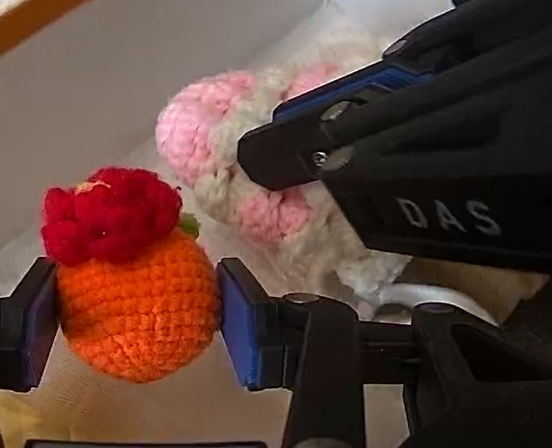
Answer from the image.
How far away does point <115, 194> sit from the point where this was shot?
~117 mm
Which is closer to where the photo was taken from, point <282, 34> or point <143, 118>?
Point <143, 118>
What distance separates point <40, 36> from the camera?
~199 mm
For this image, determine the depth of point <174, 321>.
~115 mm
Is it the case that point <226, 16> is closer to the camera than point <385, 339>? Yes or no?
No
